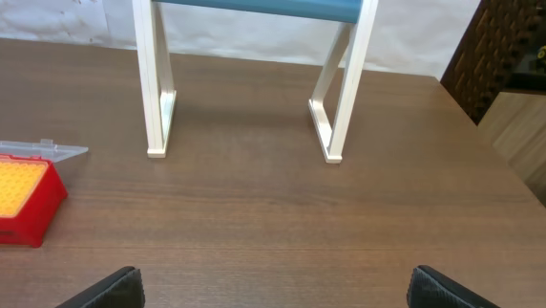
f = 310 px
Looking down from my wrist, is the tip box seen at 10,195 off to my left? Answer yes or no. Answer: Yes
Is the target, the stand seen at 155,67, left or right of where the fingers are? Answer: Left
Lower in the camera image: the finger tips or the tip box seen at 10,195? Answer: The finger tips
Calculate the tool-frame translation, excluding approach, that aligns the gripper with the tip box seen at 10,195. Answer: 29.1 cm to the left / 10.3 cm down
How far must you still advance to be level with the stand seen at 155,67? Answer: About 35.2 cm
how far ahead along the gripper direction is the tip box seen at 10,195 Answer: About 21.0 cm
